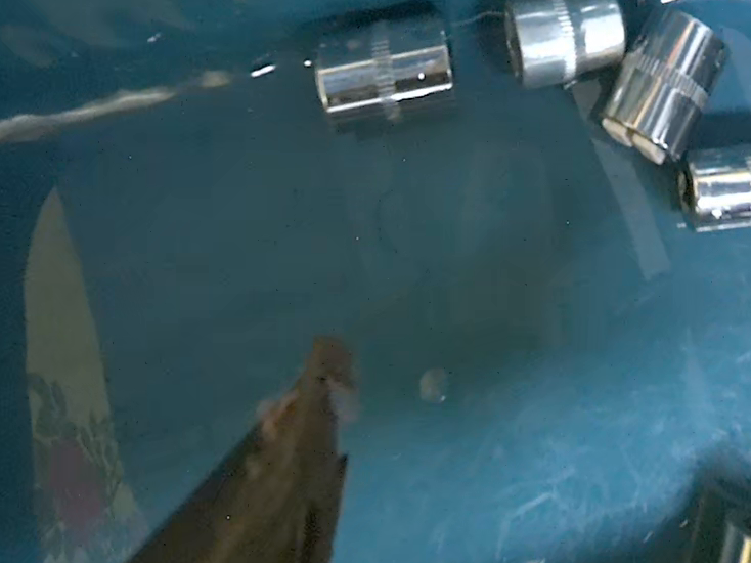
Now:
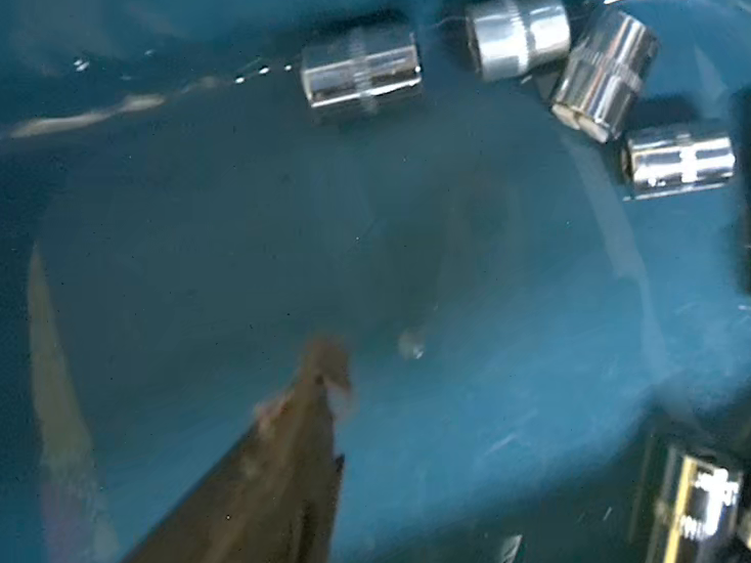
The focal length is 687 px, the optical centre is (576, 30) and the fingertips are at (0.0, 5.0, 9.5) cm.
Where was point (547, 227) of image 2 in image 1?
[592, 259]
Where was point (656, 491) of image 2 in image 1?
out of view
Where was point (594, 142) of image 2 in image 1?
[650, 164]
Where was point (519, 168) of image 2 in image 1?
[561, 190]
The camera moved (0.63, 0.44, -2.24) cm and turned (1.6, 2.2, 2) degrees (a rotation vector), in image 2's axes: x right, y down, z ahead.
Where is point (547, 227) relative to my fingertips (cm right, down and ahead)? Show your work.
Same point in image 1: (592, 259)
Lens distortion: small
Without the rotation = (592, 259) rotated by (-1.6, -2.2, -2) degrees = (574, 280)
Shift in y = 280 - 227 = 53 px
Pixels from centre = 280 - 30 = 250 px
Depth = (focal length × move down - pixels from centre × move ahead) / shift = (687 × 0.44 - 250 × (-2.24)) / 53 = (302.28 - (-560)) / 53 = 862.28 / 53 = 16.3 cm
Right of the camera ≈ -0.7 cm
Down from the camera ≈ 4.4 cm
From the fingertips = (right, down, depth) - fingertips = (-0.7, 4.4, 16.3) - (0.0, 5.0, 9.5) = (-0.7, -0.6, 6.8) cm
Between the fingers? no
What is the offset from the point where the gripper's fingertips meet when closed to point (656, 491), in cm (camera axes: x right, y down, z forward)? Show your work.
Same point in image 1: out of view, so can't triangulate
Estimated depth ≈ 15.7 cm
Right of the camera ≈ 1.8 cm
Down from the camera ≈ 9.9 cm
From the fingertips = (right, down, depth) - fingertips = (1.8, 9.9, 15.7) - (0.0, 5.0, 9.5) = (1.8, 4.9, 6.2) cm
Between the fingers? no
